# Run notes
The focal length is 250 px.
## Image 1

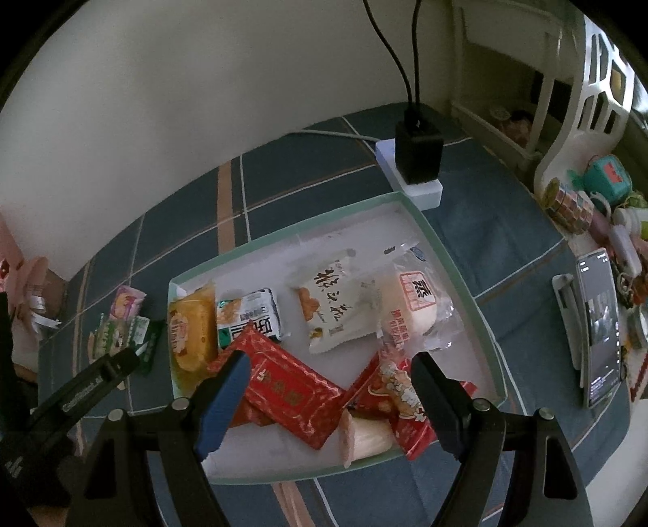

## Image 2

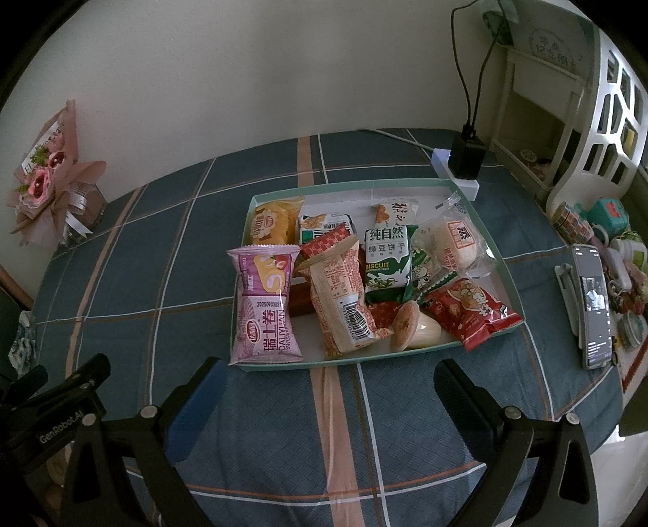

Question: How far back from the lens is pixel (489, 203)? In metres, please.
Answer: 0.317

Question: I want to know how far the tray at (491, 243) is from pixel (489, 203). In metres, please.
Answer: 0.127

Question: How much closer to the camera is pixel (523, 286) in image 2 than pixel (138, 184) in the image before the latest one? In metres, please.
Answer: 0.105

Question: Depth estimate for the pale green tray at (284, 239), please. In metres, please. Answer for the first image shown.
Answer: 0.261

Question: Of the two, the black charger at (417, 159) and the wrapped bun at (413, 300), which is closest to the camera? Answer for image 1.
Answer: wrapped bun

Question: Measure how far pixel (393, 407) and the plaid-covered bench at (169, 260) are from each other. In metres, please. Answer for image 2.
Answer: 0.345

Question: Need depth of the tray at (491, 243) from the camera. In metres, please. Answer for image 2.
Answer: 0.242

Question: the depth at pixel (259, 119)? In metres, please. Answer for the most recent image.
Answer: 0.422

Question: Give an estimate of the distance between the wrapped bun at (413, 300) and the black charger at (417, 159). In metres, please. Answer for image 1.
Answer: 0.144

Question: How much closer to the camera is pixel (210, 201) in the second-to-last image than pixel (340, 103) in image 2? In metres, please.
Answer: 0.069

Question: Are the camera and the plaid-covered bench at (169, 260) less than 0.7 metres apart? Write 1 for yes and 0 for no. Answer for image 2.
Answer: 1

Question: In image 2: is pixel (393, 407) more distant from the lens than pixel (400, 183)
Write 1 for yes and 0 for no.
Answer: 0

